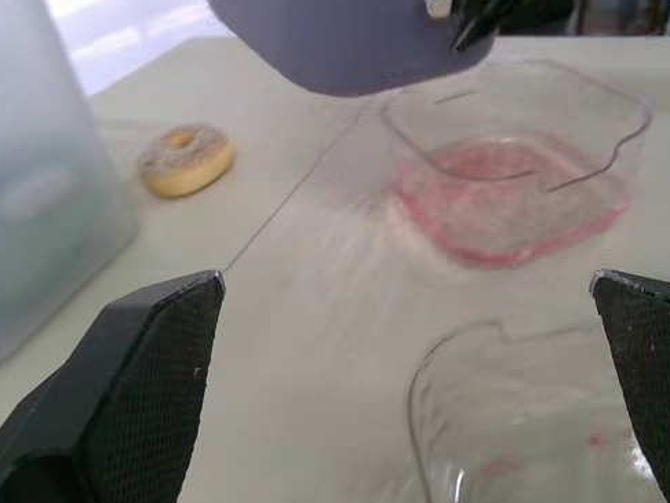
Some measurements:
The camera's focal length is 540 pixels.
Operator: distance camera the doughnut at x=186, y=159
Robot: Roughly 18.4 in.
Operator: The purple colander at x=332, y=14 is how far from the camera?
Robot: Roughly 9.3 in.
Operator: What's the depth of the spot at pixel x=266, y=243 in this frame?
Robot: Roughly 16.0 in.
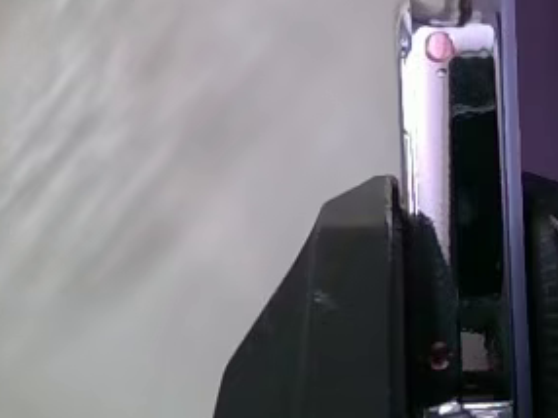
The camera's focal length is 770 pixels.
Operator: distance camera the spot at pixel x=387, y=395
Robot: Roughly 2.4 in.
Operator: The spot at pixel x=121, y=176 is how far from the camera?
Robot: Roughly 6.6 in.
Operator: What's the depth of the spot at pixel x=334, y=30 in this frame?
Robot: Roughly 6.2 in.
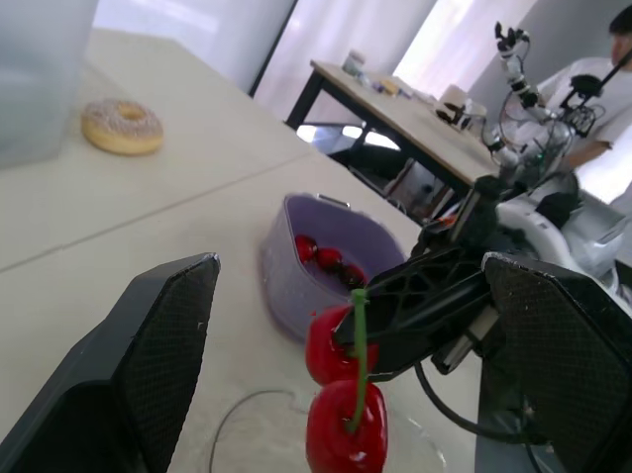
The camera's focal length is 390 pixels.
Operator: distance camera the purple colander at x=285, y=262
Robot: Roughly 13.0 in.
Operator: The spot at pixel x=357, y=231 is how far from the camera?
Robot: Roughly 17.8 in.
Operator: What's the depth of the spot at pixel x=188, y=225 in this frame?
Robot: Roughly 15.7 in.
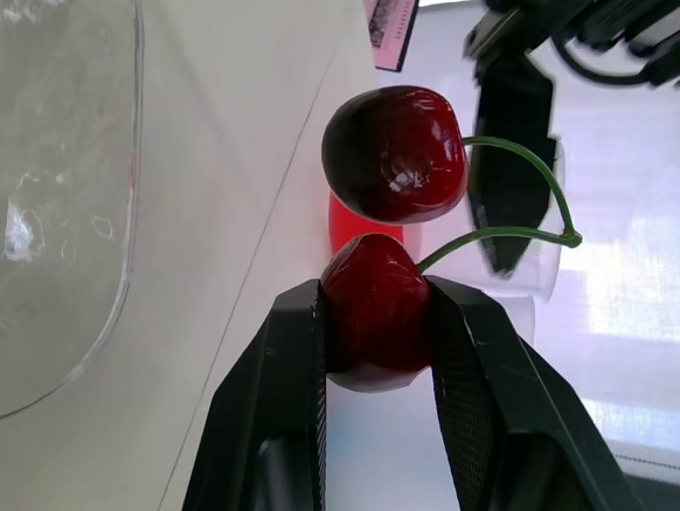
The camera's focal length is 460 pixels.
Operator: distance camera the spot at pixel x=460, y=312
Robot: Roughly 3.0 in.
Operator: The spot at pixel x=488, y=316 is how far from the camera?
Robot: Roughly 3.0 in.
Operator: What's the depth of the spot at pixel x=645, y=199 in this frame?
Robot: Roughly 33.1 in.
